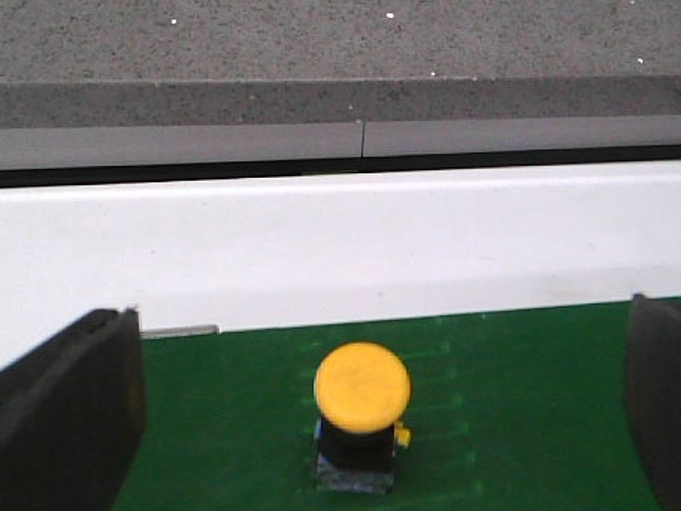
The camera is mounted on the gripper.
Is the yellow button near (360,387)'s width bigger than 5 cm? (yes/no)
No.
